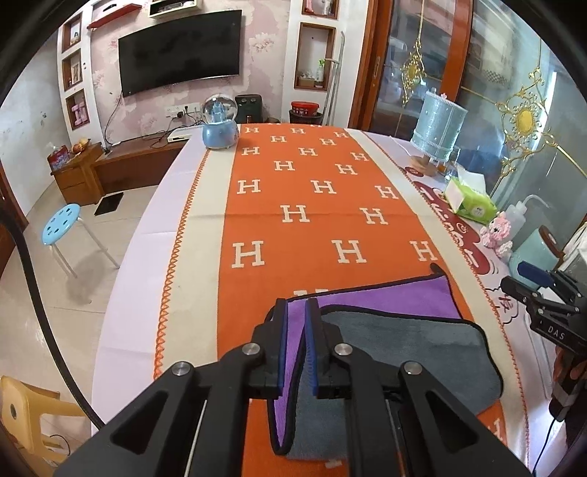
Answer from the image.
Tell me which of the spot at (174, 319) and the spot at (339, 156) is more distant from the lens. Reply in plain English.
Farther: the spot at (339, 156)

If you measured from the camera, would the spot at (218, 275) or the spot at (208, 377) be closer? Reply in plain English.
I'd say the spot at (208, 377).

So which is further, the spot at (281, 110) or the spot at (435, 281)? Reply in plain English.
The farther one is the spot at (281, 110).

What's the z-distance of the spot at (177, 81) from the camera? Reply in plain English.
I'd estimate 132.5 cm.

